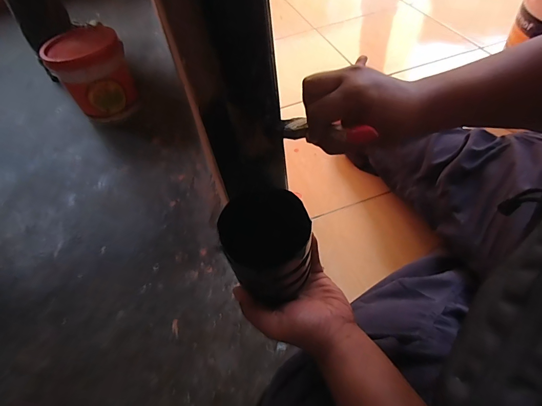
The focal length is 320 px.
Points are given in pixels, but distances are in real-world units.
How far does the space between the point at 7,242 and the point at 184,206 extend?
0.392 m

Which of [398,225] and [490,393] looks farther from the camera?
[398,225]

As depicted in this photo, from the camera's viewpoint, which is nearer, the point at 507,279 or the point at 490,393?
the point at 490,393

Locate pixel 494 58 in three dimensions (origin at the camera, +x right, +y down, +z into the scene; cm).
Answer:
(21.5, -14.0, 30.9)

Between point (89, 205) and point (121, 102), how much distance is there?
1.038 ft

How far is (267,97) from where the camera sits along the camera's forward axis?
41.6cm

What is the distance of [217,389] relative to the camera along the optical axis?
483 millimetres

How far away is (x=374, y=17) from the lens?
1.141 meters

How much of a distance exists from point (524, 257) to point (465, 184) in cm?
34.7

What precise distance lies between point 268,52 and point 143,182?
507 millimetres

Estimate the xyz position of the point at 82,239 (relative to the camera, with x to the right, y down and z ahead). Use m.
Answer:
(-0.381, 0.074, 0.646)

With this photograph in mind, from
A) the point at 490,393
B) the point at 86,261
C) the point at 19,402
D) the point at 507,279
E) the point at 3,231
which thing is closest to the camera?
the point at 490,393

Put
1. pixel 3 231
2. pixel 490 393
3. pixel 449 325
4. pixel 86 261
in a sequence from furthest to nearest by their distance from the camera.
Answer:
pixel 3 231
pixel 86 261
pixel 449 325
pixel 490 393

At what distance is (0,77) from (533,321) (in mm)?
1520

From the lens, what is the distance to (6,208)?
2.487 feet

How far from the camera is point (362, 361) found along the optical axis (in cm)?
30.8

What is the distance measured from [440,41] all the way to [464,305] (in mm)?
955

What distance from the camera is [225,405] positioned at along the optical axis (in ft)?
1.550

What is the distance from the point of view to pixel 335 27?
116.3 cm

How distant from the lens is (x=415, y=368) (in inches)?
13.59

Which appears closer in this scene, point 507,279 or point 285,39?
point 507,279

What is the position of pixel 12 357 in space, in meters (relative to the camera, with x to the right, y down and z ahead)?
(-0.418, 0.250, 0.518)

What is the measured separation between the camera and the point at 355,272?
586 mm
